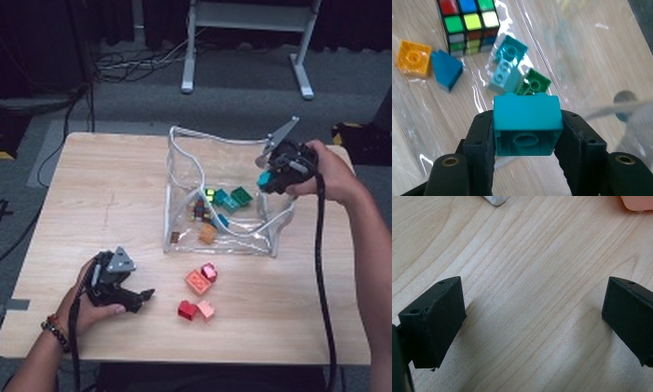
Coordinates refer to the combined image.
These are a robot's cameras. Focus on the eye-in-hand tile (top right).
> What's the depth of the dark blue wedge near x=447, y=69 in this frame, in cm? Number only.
21.4
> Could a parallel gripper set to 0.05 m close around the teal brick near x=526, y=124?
yes
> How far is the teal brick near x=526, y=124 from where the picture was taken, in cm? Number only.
8.4
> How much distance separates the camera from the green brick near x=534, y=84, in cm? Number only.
24.6
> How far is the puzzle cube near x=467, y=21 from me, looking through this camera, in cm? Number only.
19.7
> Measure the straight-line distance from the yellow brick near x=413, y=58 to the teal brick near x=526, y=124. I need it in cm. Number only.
18.7
